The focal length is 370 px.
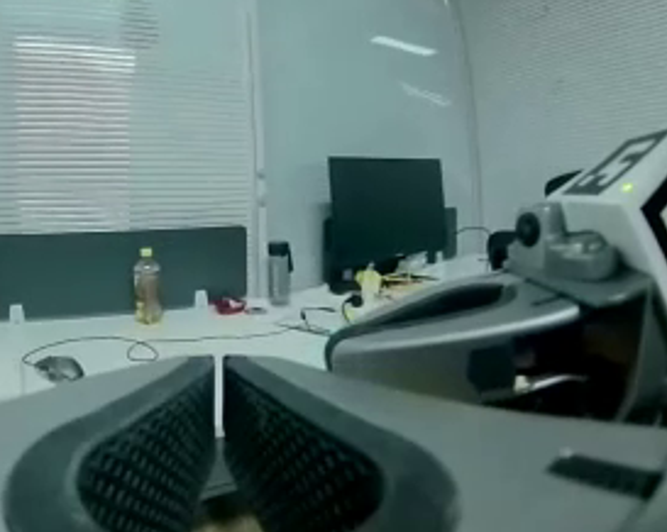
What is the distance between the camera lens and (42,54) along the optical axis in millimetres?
705

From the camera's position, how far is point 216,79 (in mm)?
1062

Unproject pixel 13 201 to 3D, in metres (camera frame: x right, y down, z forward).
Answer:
(-0.858, -0.135, 0.745)

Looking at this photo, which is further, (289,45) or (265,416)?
(289,45)

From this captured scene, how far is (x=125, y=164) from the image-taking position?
36.61 inches

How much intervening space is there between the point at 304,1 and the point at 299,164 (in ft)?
2.201

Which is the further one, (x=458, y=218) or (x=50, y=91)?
(x=458, y=218)

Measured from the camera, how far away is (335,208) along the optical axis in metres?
1.222

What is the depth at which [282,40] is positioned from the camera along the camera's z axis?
118.2 cm

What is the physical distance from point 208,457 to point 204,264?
105.5 centimetres

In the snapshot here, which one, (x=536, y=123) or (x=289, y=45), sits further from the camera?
(x=536, y=123)

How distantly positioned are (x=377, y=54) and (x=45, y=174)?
4.609 feet

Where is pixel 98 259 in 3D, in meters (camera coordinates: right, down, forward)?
(-0.640, 0.010, 0.895)

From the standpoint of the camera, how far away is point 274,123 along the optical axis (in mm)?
1212

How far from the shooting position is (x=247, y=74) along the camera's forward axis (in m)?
1.127

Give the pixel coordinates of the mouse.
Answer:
[57,369]

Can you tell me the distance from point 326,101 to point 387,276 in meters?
0.704

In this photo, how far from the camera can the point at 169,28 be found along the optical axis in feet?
3.049
